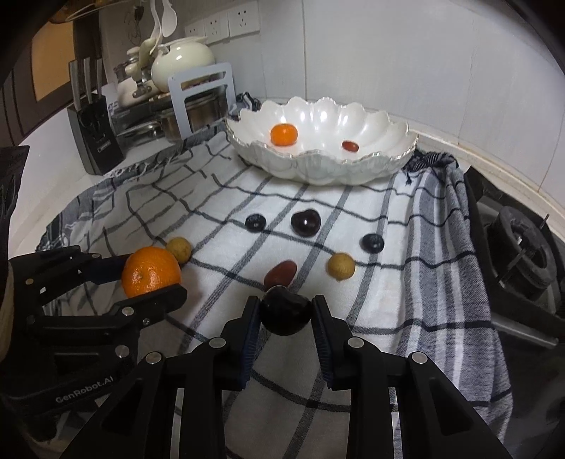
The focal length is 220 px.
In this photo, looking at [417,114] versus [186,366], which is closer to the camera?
[186,366]

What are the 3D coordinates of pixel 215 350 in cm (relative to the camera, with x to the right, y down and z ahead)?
(-2.7, 4.1, 7.2)

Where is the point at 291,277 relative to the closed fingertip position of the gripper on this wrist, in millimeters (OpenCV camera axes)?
(3, -8, 46)

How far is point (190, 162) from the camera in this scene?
1.113 ft

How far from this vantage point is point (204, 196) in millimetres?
270

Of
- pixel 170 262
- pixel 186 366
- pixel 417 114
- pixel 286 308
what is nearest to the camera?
pixel 186 366

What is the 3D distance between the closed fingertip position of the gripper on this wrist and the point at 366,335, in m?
0.069

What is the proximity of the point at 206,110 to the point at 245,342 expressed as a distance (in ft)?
1.678

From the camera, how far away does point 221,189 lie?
0.915 feet

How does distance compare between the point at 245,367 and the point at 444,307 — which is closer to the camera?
the point at 245,367

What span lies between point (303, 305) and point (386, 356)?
2.15 inches

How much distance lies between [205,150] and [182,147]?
0.063 meters

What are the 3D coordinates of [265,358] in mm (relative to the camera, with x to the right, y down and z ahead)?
(-14, 82, 138)

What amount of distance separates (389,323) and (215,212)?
0.704 feet

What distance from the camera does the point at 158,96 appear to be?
13.26 inches

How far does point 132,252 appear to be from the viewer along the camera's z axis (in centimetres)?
21.0

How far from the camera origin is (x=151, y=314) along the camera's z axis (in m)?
0.101

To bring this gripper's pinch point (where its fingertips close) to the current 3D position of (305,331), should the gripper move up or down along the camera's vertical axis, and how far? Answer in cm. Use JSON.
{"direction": "down", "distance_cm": 2.9}

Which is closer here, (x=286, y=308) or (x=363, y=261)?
(x=286, y=308)

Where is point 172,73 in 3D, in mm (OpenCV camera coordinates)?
(-247, -370, 317)

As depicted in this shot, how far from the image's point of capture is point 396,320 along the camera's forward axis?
149 millimetres

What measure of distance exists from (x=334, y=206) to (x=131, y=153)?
587 millimetres

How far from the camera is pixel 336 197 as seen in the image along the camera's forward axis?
255 mm

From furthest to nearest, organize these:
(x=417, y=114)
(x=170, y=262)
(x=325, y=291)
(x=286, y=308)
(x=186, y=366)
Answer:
(x=417, y=114) > (x=325, y=291) > (x=170, y=262) > (x=286, y=308) > (x=186, y=366)

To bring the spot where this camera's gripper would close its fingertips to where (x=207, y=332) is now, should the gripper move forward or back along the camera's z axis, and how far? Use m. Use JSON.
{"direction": "forward", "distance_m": 0.023}

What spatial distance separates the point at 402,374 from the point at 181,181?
0.349m

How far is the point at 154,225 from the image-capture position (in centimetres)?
23.7
